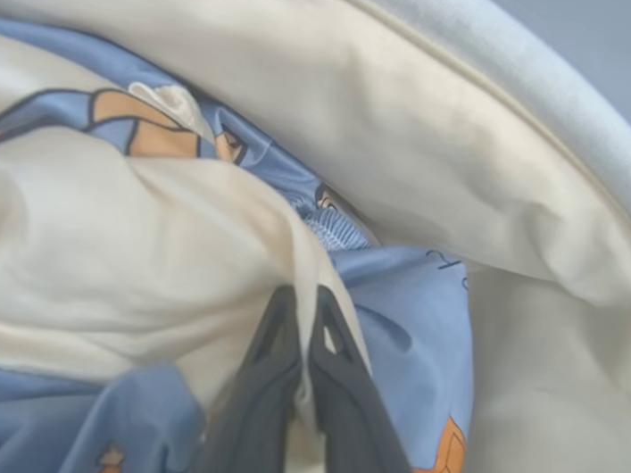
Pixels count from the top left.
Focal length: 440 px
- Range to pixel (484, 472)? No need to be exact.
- 0.15 m from the camera.
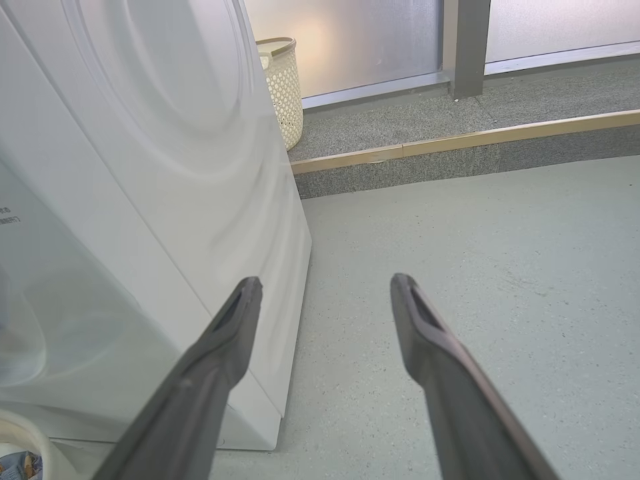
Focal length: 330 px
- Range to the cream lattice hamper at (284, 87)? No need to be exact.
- 0.82 m from the camera.
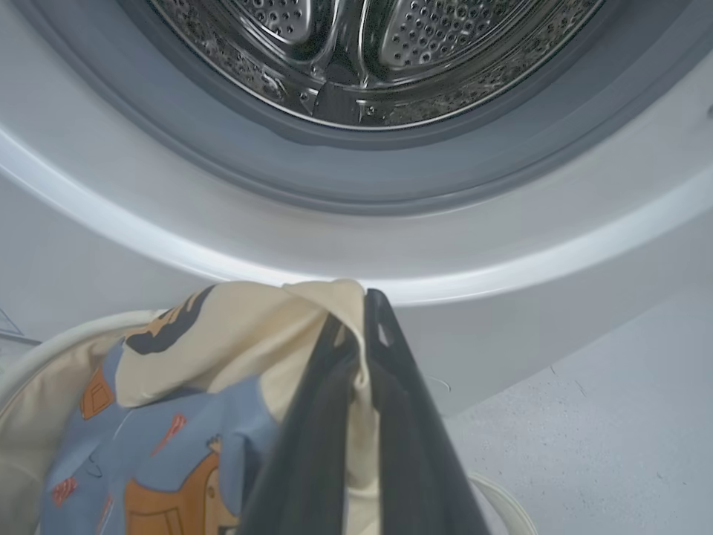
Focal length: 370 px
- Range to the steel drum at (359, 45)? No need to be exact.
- 0.50 m from the camera.
